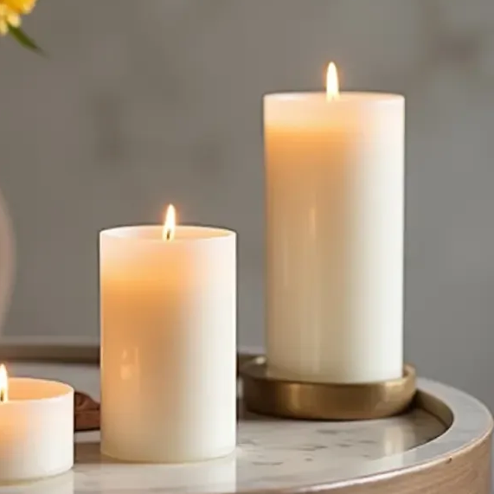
Tell me how long the brass candle holder is, end to end. In metres, please. No need to be exact. Format: JSON -> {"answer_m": 0.1}
Depth to the brass candle holder, please. In metres, please. No need to be exact. Format: JSON -> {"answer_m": 1.3}
What's the depth of the medium white pillar candle at 333,235 in this frame, in metres? No need to be exact. Format: JSON -> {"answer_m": 1.3}
Is the breadth of the medium white pillar candle at 333,235 smaller than 0.03 m? Format: JSON -> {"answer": false}
